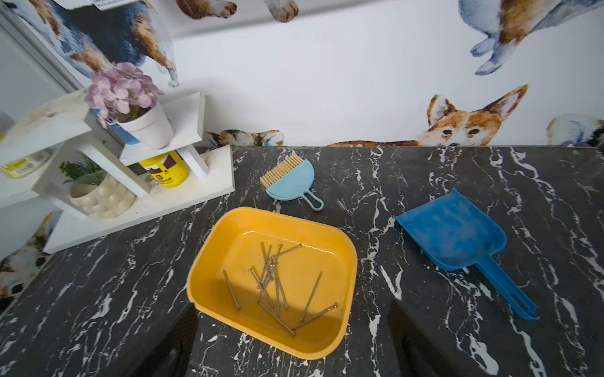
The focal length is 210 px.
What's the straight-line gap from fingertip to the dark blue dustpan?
14.5 inches.
